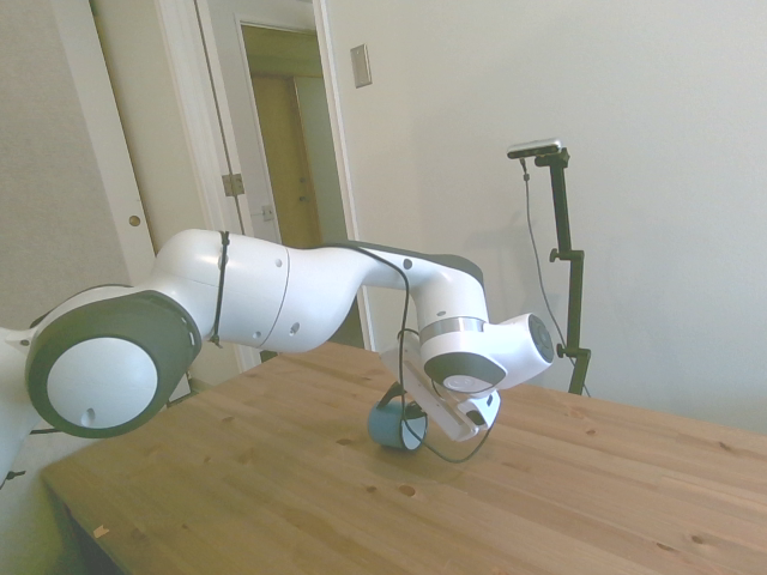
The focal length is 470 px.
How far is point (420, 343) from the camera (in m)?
0.601
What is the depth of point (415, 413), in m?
0.789
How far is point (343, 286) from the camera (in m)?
0.476
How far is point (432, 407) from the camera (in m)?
0.751
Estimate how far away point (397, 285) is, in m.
0.615
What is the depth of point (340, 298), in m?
0.468
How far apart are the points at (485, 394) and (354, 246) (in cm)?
29.5
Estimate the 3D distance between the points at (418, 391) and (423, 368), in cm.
17.2
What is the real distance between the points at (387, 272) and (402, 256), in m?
0.027
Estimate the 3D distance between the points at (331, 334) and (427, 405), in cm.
33.8
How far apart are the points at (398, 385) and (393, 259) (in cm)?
28.1
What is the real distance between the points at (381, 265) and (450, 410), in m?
0.301
